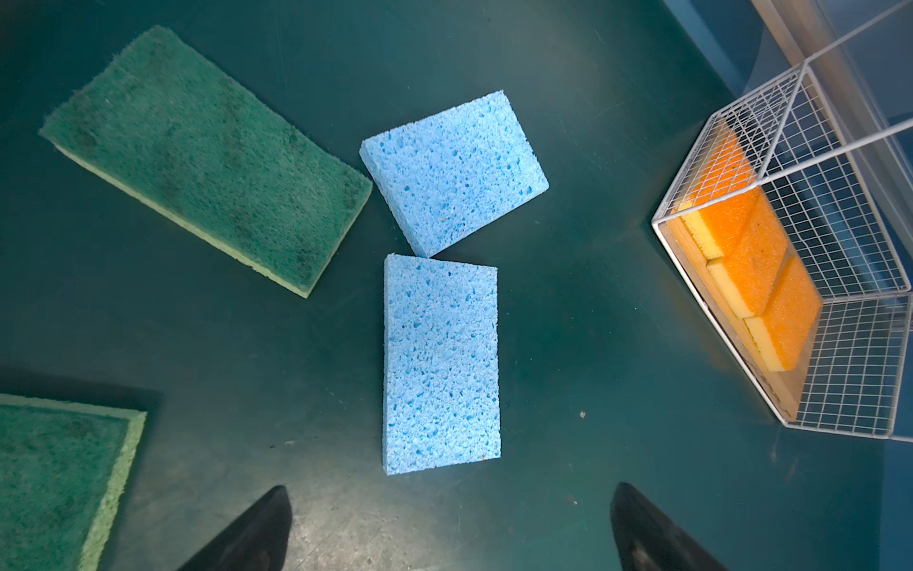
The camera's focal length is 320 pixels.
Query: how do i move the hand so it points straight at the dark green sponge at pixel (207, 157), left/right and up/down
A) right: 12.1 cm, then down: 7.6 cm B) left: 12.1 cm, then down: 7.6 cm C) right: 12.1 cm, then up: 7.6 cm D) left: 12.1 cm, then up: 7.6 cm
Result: D
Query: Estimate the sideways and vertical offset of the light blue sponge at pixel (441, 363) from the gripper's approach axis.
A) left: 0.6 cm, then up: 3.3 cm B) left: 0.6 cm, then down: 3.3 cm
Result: B
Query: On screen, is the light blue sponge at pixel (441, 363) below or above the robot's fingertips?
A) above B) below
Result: A
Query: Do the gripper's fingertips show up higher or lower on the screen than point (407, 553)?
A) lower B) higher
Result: B
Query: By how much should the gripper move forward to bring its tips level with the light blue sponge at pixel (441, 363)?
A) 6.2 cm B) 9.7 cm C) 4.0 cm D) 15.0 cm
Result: B
